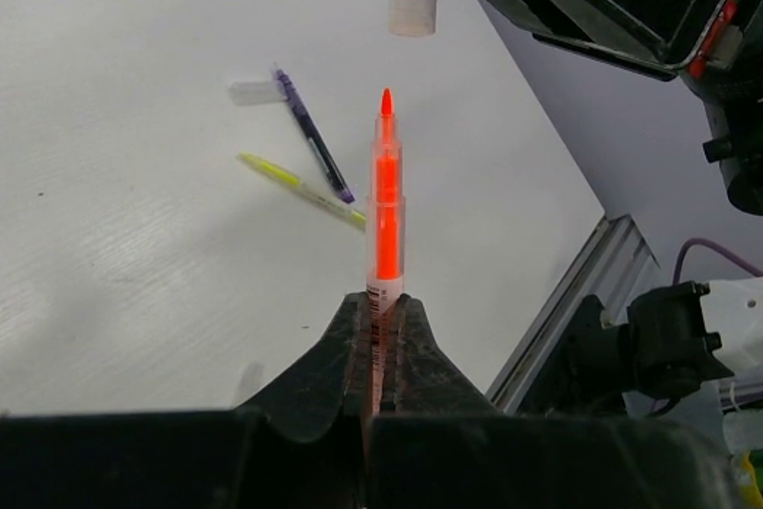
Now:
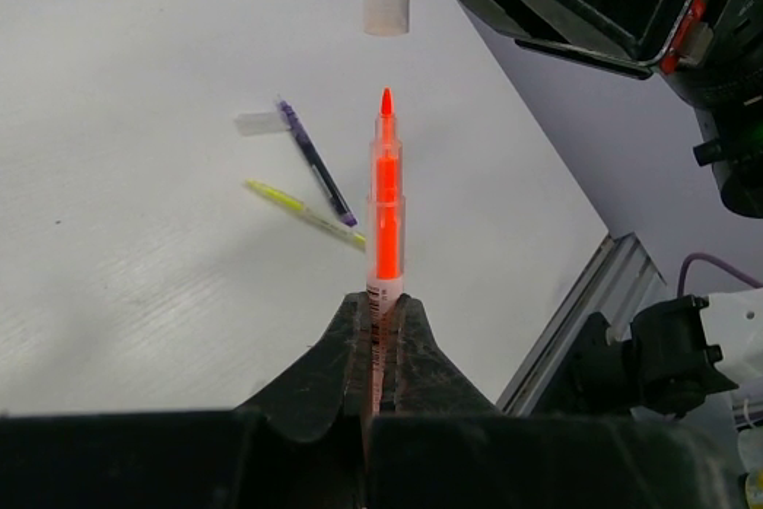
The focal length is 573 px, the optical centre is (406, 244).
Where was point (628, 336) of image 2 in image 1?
[623, 320]
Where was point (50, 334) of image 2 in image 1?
[33, 313]
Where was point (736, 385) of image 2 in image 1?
[731, 373]
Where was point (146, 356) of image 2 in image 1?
[135, 337]
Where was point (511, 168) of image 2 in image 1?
[510, 146]
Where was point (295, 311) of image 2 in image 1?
[290, 291]
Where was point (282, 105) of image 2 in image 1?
[278, 74]
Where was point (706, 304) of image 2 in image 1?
[707, 291]
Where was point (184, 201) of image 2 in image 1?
[175, 174]
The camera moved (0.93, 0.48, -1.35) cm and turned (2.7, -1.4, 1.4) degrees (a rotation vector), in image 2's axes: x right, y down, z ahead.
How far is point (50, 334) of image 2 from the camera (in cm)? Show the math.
In image 1: (33, 313)
Lens distortion: small
With the camera's turn undone = (33, 313) rotated by (-2.7, 1.4, -1.4) degrees = (52, 348)
Shift in y = 348 - 334 = 14 px
Pixels from centre = 348 - 244 = 104 px
Depth = (focal length × move down - pixels from centre × move ahead) / shift = (573 × 0.48 - 104 × (-1.35)) / 14 = (275.04 - (-140.4)) / 14 = 415.44 / 14 = 29.7 cm
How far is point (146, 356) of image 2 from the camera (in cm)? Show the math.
In image 1: (135, 337)
Lens distortion: small
With the camera's turn undone = (135, 337) rotated by (-2.7, 1.4, -1.4) degrees = (152, 370)
Shift in y = 370 - 356 = 14 px
Pixels from centre = 370 - 244 = 126 px
Depth = (focal length × move down - pixels from centre × move ahead) / shift = (573 × 0.48 - 126 × (-1.35)) / 14 = (275.04 - (-170.1)) / 14 = 445.14 / 14 = 31.8 cm
